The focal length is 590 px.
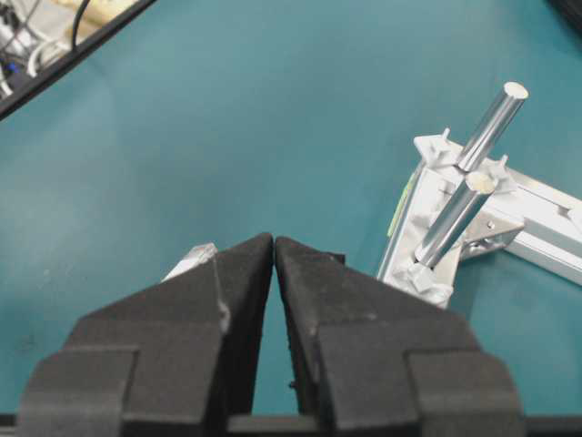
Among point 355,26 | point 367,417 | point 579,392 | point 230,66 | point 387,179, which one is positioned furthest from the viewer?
point 355,26

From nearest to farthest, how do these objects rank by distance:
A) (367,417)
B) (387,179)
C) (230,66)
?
(367,417), (387,179), (230,66)

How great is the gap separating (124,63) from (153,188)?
103mm

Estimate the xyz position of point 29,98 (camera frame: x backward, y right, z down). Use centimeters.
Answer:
(-32.2, -14.0, -7.0)

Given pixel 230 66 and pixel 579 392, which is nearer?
pixel 579 392

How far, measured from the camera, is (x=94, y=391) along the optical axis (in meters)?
0.07

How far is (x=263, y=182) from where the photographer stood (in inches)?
12.62

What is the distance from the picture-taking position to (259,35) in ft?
1.34

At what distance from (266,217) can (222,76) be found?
0.12 metres

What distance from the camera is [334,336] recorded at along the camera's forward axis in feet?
0.27

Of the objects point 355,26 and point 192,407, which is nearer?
point 192,407

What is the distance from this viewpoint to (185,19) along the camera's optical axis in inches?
15.91

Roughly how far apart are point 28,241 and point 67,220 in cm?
2.0

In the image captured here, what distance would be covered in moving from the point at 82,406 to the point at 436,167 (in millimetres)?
258

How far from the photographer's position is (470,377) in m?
0.07

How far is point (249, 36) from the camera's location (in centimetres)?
40.5

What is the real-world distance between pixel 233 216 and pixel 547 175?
204 millimetres

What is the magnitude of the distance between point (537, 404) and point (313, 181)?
0.16 m

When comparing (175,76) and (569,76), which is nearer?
(175,76)

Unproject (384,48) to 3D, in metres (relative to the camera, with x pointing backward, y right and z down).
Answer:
(-0.426, 0.070, -0.128)

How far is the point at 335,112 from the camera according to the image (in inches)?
14.56

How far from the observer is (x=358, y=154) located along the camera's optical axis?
34.9 centimetres

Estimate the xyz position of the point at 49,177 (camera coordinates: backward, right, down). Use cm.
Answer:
(-29.1, -11.7, -2.5)
